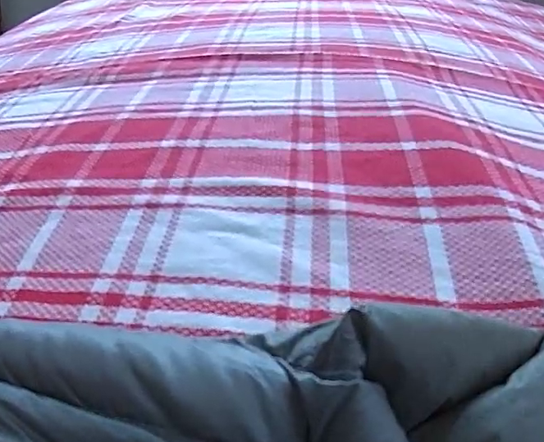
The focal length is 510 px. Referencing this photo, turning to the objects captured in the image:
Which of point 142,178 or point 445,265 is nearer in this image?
point 445,265

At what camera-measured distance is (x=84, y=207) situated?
213 millimetres

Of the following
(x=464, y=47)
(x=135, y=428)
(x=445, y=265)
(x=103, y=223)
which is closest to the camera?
(x=135, y=428)

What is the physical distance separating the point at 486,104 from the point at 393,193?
0.493 ft

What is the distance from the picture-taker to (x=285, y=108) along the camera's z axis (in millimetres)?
294

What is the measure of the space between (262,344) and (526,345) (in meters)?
0.07

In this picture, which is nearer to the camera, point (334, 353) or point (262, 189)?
point (334, 353)

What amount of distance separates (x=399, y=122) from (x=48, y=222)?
0.19 meters

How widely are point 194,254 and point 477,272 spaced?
10.3 cm

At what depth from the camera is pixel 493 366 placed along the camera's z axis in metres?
0.11

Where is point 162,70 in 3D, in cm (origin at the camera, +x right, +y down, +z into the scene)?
(-7.9, -12.0, 37.4)

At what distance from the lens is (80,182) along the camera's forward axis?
0.23 m

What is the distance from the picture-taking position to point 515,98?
33.3 centimetres

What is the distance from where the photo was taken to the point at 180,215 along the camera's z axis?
20.4 centimetres

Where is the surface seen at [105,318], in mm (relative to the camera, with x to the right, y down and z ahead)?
(-55, 31, 157)

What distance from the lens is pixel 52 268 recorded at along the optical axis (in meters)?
0.18

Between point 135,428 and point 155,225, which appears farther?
point 155,225

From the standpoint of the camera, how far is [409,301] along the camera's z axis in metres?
0.16

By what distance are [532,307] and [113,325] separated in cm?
14.2

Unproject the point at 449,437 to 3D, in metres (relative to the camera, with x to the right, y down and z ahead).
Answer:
(0.041, 0.046, 0.101)

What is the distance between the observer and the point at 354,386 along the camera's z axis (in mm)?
106

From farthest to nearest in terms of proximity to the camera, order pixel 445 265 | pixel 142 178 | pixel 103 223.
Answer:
1. pixel 142 178
2. pixel 103 223
3. pixel 445 265

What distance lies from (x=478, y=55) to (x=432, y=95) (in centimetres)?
15.6
